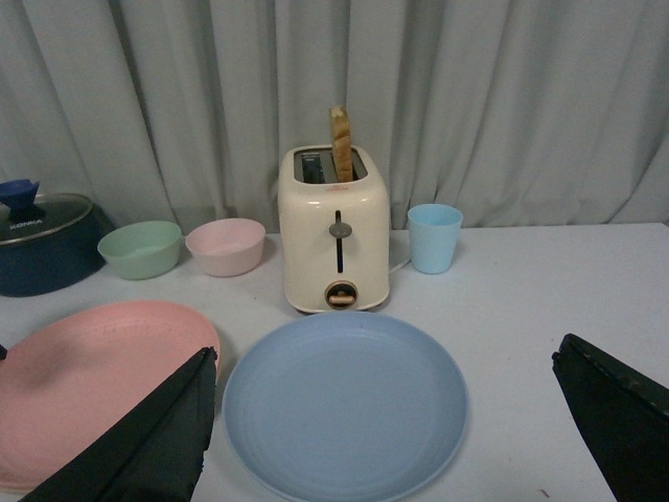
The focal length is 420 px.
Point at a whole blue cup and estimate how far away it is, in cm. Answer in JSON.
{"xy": [434, 236], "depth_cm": 56.4}
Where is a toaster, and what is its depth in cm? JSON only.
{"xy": [335, 241], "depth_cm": 46.4}
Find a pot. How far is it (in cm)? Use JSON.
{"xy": [42, 256], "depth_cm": 55.8}
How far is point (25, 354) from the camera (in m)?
0.44
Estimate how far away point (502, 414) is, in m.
0.39
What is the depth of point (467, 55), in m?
0.55
